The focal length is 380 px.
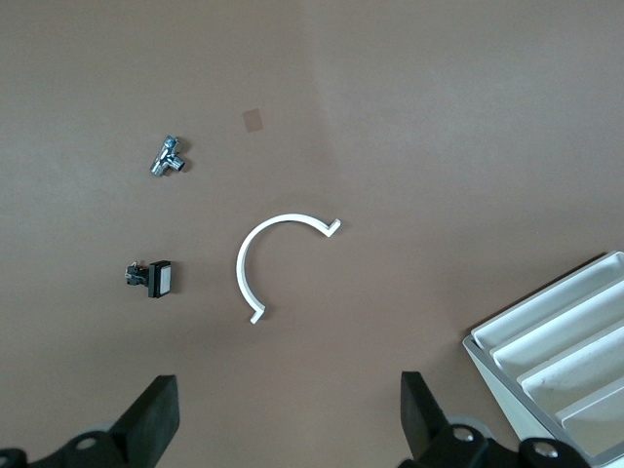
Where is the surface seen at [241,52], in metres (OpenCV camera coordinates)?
(-0.104, -0.262, 0.529)

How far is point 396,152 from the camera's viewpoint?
0.548 m

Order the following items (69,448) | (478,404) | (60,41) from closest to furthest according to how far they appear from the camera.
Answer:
1. (69,448)
2. (60,41)
3. (478,404)

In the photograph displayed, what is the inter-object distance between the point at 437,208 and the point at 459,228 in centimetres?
4.6

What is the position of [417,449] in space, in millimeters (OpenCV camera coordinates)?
(33, 69, 122)

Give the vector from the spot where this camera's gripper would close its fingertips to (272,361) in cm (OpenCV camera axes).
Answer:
(-5.6, 12.9, 42.1)

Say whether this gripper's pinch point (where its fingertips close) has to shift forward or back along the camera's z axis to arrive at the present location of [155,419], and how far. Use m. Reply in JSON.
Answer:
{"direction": "back", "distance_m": 0.035}

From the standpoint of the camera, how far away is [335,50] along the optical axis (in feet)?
1.739

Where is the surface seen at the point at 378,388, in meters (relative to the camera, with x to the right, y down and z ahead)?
(0.100, 0.236, 0.592)

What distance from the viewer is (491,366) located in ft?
1.628

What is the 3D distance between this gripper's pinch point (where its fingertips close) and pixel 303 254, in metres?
0.403

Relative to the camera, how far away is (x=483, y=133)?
0.545 m

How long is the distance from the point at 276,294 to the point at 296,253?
0.072m

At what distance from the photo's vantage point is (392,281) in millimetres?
571

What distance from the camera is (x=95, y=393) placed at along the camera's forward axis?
0.588m

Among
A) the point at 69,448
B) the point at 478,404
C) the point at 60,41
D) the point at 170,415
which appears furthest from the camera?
the point at 478,404

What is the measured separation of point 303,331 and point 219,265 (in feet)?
0.530

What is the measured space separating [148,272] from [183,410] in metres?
0.233

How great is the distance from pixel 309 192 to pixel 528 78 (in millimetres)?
354

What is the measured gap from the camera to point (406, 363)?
1.926 feet

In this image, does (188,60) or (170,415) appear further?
(188,60)

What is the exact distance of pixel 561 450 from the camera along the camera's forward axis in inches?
3.65

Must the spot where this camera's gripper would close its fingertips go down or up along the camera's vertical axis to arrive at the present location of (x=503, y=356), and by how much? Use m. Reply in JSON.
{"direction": "down", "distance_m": 0.097}

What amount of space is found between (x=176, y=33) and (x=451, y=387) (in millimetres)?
667

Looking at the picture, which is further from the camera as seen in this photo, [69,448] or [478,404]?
[478,404]

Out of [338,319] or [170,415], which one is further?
[338,319]

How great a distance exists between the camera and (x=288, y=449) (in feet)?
1.975
